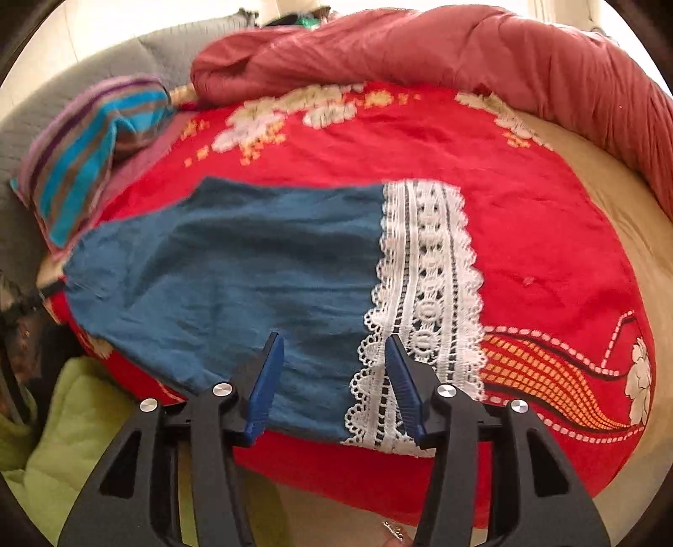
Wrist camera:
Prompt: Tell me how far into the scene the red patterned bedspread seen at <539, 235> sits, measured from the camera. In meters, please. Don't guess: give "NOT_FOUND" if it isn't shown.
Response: ~0.17 m

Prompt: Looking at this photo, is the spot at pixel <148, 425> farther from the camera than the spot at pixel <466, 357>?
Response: no

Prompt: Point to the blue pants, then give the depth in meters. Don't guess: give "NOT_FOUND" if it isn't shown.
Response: <235, 268>, 0.20 m

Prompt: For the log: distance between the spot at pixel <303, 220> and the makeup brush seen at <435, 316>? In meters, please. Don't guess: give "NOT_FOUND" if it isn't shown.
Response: NOT_FOUND

